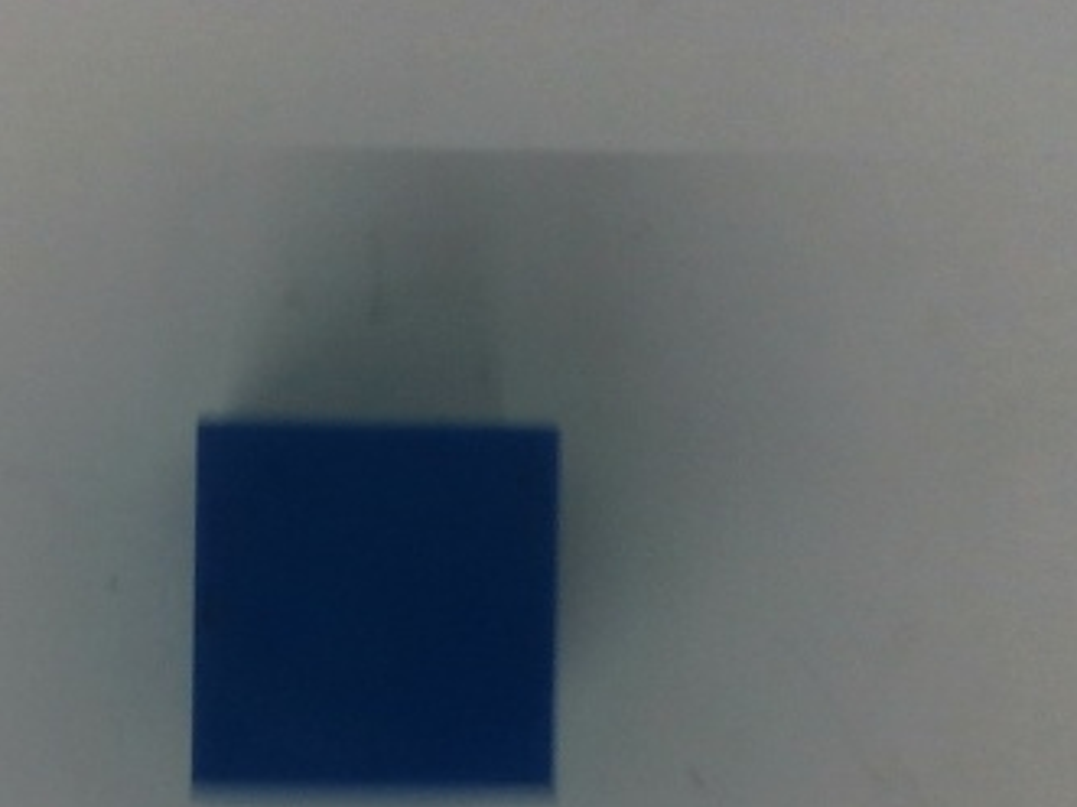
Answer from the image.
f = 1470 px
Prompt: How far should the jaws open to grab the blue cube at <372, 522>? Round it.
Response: 5 centimetres.

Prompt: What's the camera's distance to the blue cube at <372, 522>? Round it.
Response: 21 centimetres.

